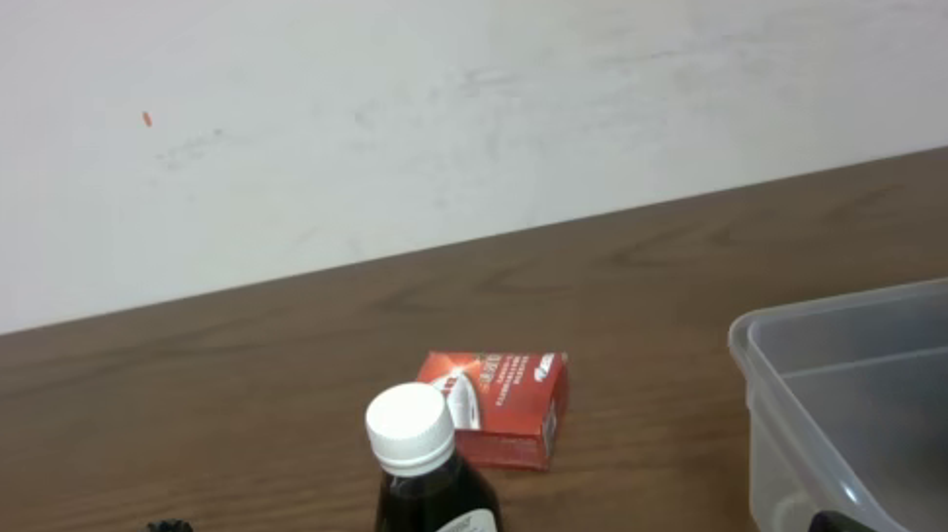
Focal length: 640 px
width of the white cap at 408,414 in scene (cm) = 2.9
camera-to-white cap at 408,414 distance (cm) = 22.1
